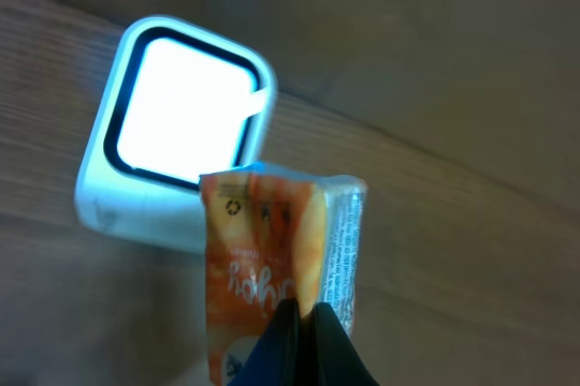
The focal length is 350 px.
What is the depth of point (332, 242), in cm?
9.6
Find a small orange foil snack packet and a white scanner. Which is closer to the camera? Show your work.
Small orange foil snack packet: at (283, 213), depth ≈ 9.4 cm
White scanner: at (179, 128), depth ≈ 19.8 cm
Depths: 9.4 < 19.8
Closer: small orange foil snack packet
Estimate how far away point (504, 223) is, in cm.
39.1
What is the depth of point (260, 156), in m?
0.293
